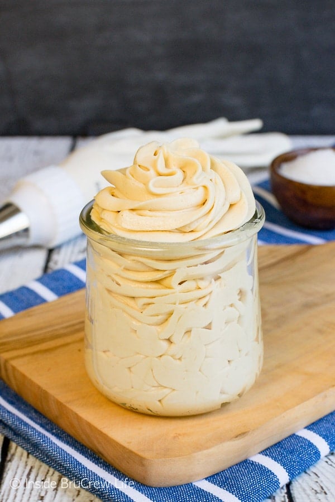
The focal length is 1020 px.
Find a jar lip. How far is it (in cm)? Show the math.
Pixel: (171, 246)
Edge pixels: (86, 235), (260, 228)
Size in the image = sqrt((260 - 86)^2 + (235 - 228)^2) = 174 px
True size: about 7.0 cm
Distance = focal length * true size / size in the image = 1020 * 7.0 / 174 = 41.0 cm
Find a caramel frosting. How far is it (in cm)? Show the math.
Pixel: (173, 196)
Edge pixels: (94, 202), (250, 190)
Size in the image = sqrt((250 - 94)^2 + (202 - 190)^2) = 156 px
True size: about 6.3 cm
Distance = focal length * true size / size in the image = 1020 * 6.3 / 156 = 41.2 cm
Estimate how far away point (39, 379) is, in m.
0.452
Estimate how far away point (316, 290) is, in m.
0.524
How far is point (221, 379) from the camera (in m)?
0.423
